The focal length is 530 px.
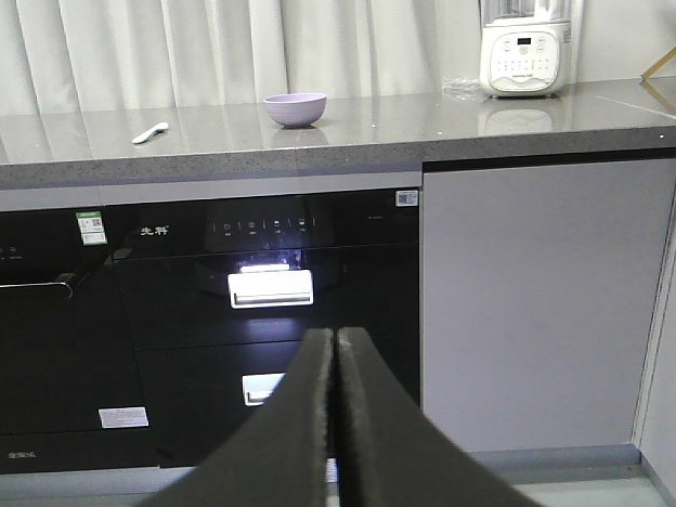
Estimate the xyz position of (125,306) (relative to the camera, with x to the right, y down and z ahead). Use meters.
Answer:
(-0.418, 0.103, 1.084)

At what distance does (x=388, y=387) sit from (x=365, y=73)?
152.1 cm

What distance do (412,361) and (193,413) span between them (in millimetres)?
483

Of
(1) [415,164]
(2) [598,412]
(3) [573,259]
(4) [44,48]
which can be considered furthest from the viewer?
(4) [44,48]

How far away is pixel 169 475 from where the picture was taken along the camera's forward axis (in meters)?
1.272

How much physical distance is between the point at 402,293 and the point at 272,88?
762mm

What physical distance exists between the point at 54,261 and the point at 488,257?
0.820 m

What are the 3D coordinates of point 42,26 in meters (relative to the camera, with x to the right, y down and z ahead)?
(-0.790, -0.609, 1.457)

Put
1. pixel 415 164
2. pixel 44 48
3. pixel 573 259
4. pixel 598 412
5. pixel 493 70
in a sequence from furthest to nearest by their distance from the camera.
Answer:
pixel 44 48, pixel 493 70, pixel 598 412, pixel 573 259, pixel 415 164

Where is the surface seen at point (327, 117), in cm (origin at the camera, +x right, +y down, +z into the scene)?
(-2.3, -30.6, 122.2)

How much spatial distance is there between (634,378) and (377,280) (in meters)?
0.584

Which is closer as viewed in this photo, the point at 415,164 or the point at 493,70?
the point at 415,164

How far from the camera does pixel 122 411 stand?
3.902 feet

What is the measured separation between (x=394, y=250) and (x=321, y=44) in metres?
0.738

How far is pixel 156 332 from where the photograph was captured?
1109 mm

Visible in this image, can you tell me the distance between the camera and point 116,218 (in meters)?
1.007

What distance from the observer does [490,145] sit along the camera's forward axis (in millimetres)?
940

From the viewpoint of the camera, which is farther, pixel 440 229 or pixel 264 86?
pixel 264 86

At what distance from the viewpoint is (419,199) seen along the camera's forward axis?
100.1 cm

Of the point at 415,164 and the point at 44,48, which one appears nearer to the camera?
the point at 415,164

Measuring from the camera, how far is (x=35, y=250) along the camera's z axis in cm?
103.2

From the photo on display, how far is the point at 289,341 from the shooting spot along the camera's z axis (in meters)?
1.124

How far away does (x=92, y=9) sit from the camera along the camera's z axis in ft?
4.754
